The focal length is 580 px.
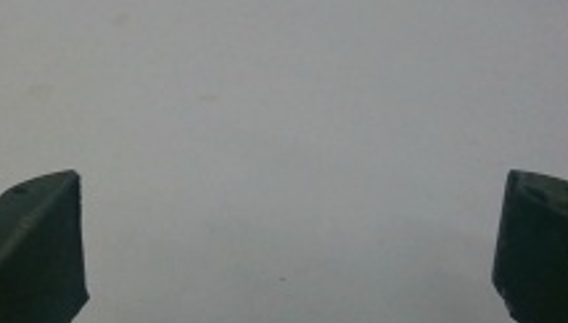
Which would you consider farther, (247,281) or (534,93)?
(534,93)

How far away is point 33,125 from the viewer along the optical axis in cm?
18.2

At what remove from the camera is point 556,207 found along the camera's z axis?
8.4 cm

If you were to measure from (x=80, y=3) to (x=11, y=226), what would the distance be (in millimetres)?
175

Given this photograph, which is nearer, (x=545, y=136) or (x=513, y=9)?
(x=545, y=136)

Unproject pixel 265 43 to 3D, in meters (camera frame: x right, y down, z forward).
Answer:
(-0.007, -0.041, 0.202)

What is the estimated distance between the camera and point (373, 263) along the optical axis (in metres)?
0.14

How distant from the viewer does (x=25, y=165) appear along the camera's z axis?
170 mm

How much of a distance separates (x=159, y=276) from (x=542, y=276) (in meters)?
0.09

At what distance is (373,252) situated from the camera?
0.475 feet

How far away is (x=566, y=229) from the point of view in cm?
8.1

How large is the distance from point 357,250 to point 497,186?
42 mm

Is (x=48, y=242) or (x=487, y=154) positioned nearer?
(x=48, y=242)

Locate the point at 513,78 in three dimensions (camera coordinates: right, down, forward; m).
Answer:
(0.070, -0.025, 0.182)

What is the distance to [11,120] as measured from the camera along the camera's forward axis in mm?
184

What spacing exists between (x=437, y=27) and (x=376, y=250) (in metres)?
0.09

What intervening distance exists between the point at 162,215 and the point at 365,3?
0.11 m

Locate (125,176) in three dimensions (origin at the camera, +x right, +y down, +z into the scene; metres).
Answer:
(-0.047, 0.004, 0.165)

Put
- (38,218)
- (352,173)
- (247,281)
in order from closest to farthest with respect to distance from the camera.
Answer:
1. (38,218)
2. (247,281)
3. (352,173)

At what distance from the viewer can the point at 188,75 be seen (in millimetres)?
193

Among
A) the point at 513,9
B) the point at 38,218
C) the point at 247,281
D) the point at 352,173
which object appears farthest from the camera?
the point at 513,9

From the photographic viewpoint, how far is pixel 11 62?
8.09 inches
